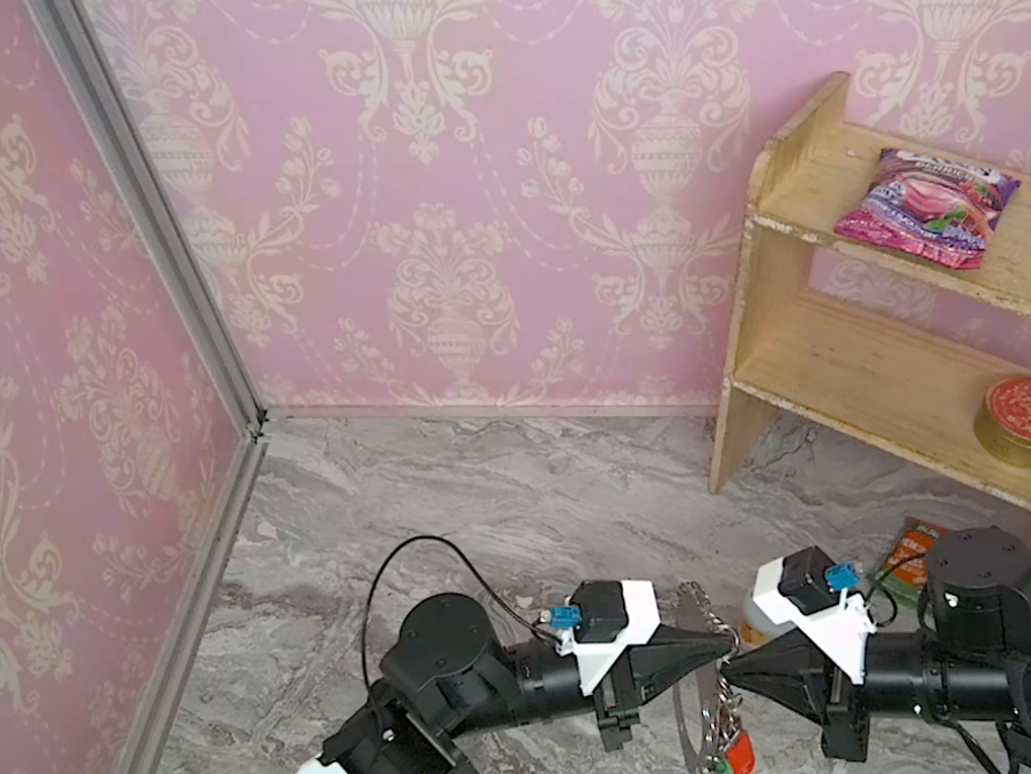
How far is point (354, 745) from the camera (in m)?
0.549
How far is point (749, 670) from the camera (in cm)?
60.1
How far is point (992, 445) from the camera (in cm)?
89.2
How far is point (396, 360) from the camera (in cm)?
120.2
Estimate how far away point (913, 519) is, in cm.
111.0
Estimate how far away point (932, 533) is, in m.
1.078
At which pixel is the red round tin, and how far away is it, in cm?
(1025, 423), 87.3 cm
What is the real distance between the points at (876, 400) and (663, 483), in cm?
31.3
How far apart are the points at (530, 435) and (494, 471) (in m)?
0.085
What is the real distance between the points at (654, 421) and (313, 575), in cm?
51.2
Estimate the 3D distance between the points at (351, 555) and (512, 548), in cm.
20.5
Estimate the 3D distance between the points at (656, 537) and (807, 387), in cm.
27.5
